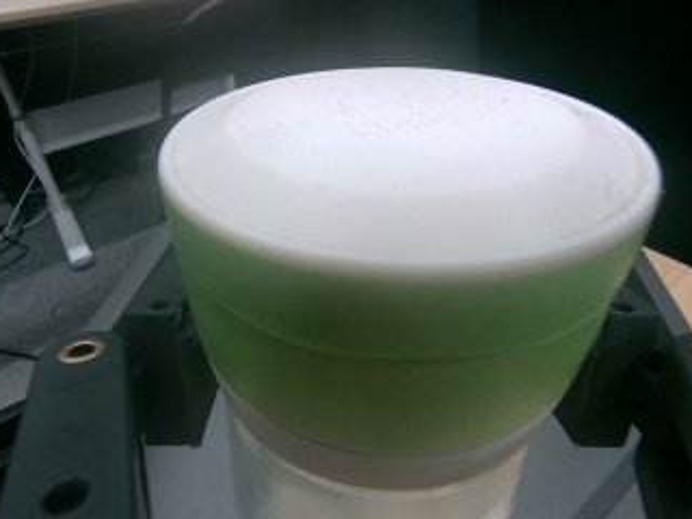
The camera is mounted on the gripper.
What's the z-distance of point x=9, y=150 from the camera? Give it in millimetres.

It's roughly 2005 mm from the lens.

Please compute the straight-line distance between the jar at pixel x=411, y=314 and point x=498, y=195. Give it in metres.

Around 0.018 m, point to point.

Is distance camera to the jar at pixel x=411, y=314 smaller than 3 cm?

no

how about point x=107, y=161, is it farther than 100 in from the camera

no

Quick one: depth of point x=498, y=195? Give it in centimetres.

Roughly 5.6 cm.

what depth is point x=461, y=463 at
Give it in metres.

0.072 m, roughly.

